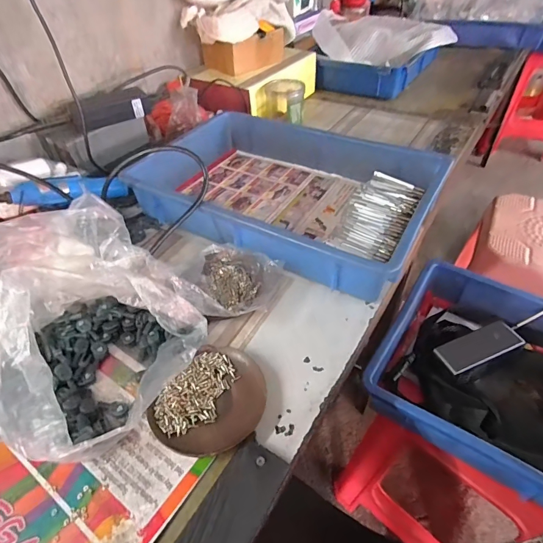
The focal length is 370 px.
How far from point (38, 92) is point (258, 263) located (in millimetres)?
482

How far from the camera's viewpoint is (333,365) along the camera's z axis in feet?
1.332

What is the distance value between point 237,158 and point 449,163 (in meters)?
0.389

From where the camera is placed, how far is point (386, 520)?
0.738m

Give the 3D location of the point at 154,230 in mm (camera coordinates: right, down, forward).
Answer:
(-189, -65, 595)

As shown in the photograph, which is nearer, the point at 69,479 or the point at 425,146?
the point at 69,479

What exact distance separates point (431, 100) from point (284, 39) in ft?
1.453

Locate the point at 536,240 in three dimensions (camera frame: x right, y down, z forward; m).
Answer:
(0.580, -0.069, 0.811)

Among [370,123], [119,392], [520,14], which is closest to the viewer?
[119,392]

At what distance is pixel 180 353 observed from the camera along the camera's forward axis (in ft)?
1.307

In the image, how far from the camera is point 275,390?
1.293ft

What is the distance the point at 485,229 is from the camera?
0.905 meters

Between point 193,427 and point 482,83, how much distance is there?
1.179 metres

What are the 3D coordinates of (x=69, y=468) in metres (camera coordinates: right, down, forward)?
(-0.186, 0.182, 0.341)

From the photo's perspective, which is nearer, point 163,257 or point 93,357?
point 93,357

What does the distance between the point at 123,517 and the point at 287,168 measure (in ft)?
1.935

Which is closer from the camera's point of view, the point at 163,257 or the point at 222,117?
the point at 163,257

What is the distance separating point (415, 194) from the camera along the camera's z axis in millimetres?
602

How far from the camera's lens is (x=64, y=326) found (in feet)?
1.444

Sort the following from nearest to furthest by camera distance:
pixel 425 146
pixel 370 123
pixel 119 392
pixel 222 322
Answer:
pixel 119 392
pixel 222 322
pixel 425 146
pixel 370 123

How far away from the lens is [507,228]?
2.785ft

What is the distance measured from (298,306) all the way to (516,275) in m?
0.567

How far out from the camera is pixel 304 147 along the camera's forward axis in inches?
27.50
